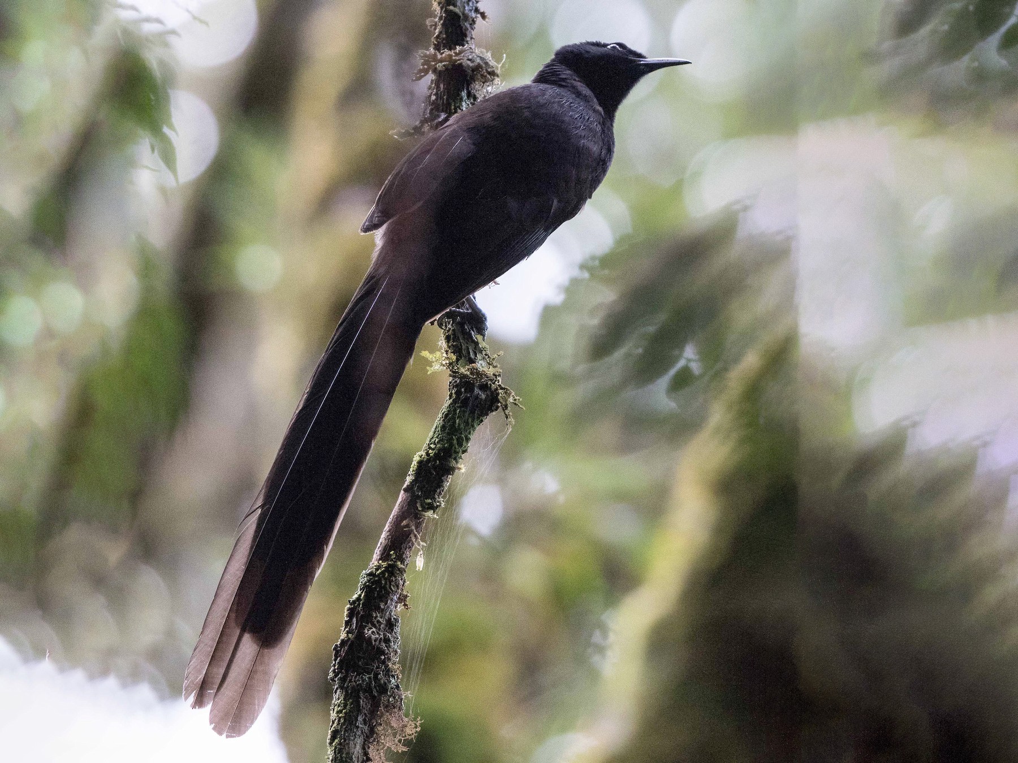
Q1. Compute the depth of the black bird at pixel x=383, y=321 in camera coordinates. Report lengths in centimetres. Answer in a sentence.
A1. From where the picture was taken, the black bird at pixel x=383, y=321 is about 49.8 cm away.

